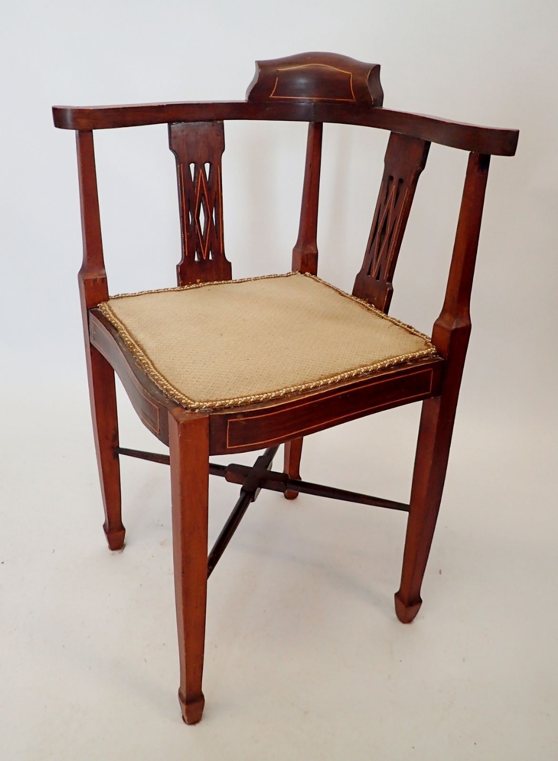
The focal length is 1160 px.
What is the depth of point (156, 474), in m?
2.03
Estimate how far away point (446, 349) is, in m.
1.50
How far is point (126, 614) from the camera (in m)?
1.69
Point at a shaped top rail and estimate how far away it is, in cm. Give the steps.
Position in the image: (300, 102)
Endpoints: (56, 106), (517, 133)
Apparent size = sqrt((517 - 56)**2 + (133 - 106)**2) = 462 px
Actual size ~ 64.6 cm
Depth = focal length * actual size / apparent size = 1160 * 64.6 / 462 = 162.2 cm
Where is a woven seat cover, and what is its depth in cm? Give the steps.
Position in the image: (257, 339)
Endpoints: (123, 339), (431, 343)
Apparent size = sqrt((431 - 123)**2 + (343 - 339)**2) = 308 px
Actual size ~ 39.9 cm
Depth = focal length * actual size / apparent size = 1160 * 39.9 / 308 = 150.3 cm
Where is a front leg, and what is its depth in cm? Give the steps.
Position in the image: (189, 549)
Endpoints: (189, 412), (191, 723)
Apparent size = sqrt((191 - 189)**2 + (723 - 412)**2) = 311 px
Actual size ~ 37.6 cm
Depth = focal length * actual size / apparent size = 1160 * 37.6 / 311 = 140.2 cm
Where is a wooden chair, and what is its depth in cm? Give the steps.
Position in the image: (236, 358)
Endpoints: (186, 719), (341, 57)
Apparent size = sqrt((341 - 186)**2 + (719 - 57)**2) = 680 px
Actual size ~ 90.0 cm
Depth = focal length * actual size / apparent size = 1160 * 90.0 / 680 = 153.5 cm
